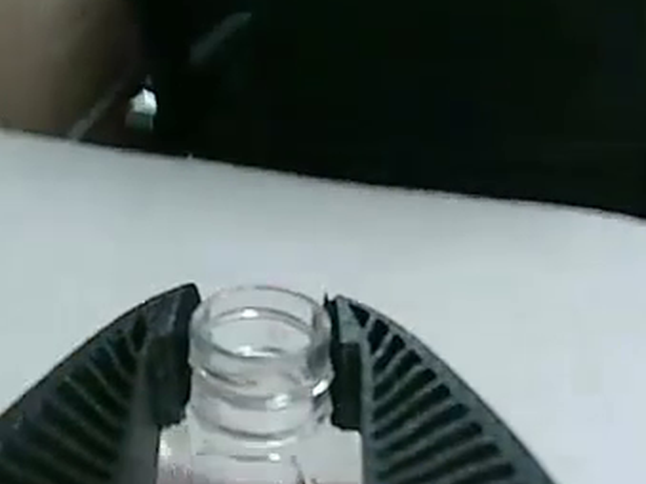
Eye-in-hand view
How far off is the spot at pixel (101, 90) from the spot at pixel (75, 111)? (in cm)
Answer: 9.6 centimeters
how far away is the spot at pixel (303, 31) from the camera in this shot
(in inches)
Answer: 24.6 inches
